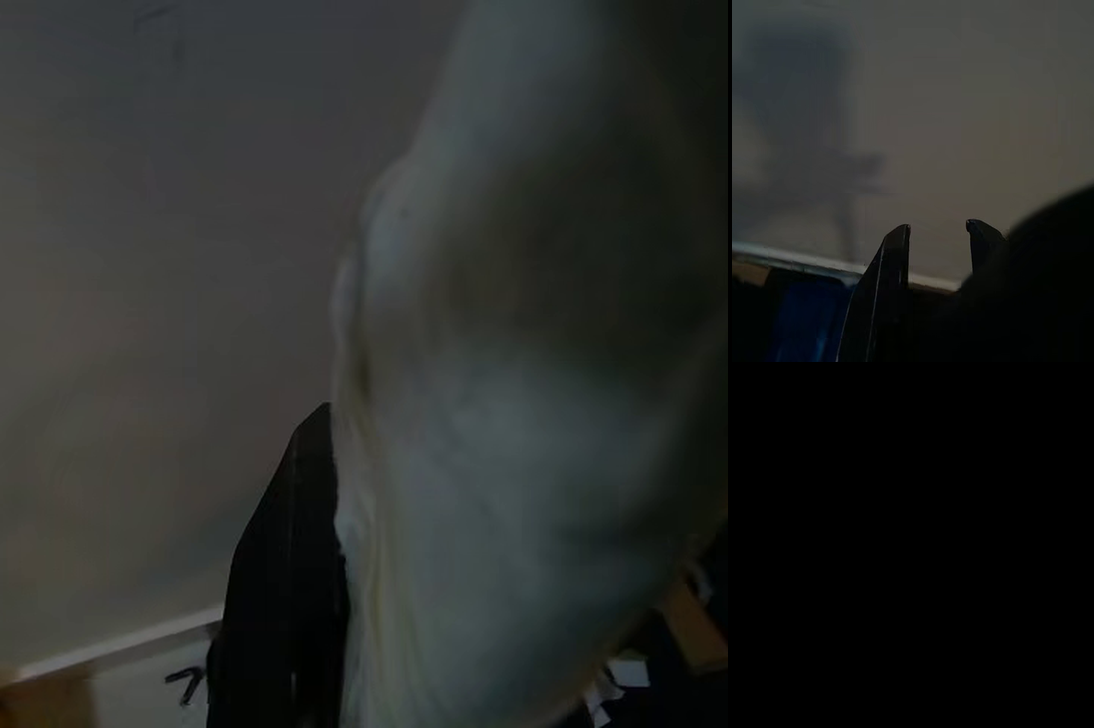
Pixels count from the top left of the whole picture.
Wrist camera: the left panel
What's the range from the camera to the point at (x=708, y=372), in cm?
11.6 centimeters from the camera.
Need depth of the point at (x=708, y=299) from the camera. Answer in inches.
That's 4.6 inches.
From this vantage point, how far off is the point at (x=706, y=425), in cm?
Maybe 11.5 centimeters.
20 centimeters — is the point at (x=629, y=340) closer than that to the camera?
yes
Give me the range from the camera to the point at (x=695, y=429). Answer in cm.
Roughly 11.3 centimeters from the viewpoint.
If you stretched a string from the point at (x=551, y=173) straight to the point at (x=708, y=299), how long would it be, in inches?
I'd say 1.5 inches.
